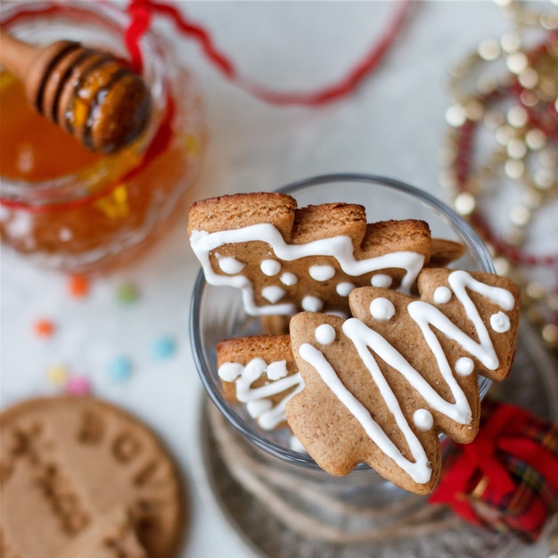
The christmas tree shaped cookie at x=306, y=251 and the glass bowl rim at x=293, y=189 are 0.052 m apart.
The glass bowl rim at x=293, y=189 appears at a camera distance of 0.328 m.
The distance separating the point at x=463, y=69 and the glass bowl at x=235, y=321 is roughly 0.146 m.
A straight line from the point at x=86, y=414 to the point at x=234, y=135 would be 0.118 m long.
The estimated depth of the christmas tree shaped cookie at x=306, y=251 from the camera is 0.281 m.
